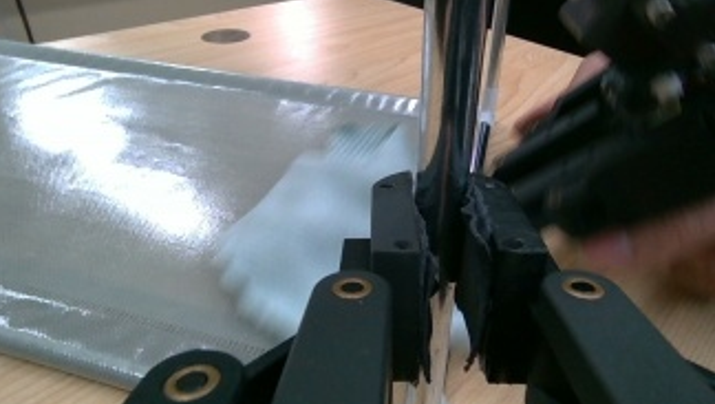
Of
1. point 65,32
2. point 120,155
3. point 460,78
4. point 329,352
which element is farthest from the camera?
point 65,32

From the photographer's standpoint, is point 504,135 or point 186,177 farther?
point 504,135

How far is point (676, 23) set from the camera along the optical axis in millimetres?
119

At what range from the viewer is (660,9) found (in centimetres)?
11.9

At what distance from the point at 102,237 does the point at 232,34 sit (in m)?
0.331

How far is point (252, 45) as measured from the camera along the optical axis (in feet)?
1.599

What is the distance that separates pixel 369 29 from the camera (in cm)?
53.9

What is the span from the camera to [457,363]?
7.24 inches

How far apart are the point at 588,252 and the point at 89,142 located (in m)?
0.305

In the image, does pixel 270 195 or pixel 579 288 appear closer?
pixel 579 288

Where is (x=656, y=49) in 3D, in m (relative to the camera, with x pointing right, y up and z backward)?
(0.087, 0.045, -0.134)

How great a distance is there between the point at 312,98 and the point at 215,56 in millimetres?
134

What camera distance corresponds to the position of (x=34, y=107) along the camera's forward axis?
0.364 meters

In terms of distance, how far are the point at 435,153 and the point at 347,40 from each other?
0.444 m

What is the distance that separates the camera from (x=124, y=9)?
1507 mm

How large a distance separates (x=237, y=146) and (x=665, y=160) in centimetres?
24.9

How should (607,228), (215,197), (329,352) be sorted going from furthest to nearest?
1. (215,197)
2. (607,228)
3. (329,352)

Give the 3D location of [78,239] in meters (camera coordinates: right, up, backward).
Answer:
(-0.137, -0.019, -0.244)

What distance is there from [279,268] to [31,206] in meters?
0.144

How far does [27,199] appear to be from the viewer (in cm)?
27.0

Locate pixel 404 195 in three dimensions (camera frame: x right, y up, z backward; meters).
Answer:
(0.010, 0.001, -0.099)

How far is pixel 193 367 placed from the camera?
0.061 m

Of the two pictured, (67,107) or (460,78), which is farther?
(67,107)
